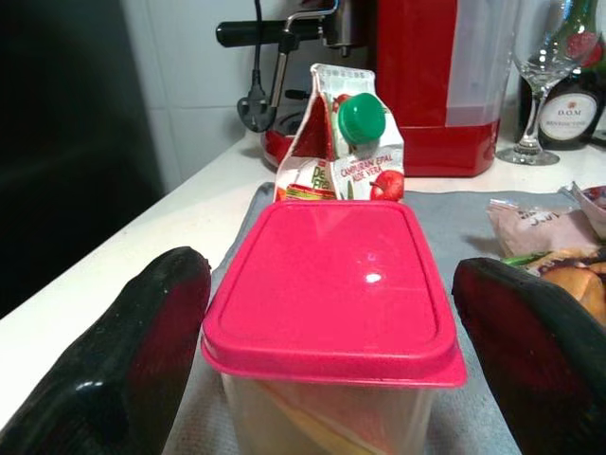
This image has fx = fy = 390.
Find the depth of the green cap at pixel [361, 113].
22 cm
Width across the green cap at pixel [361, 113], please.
3 cm
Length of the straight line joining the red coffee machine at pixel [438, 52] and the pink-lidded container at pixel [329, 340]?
34 cm
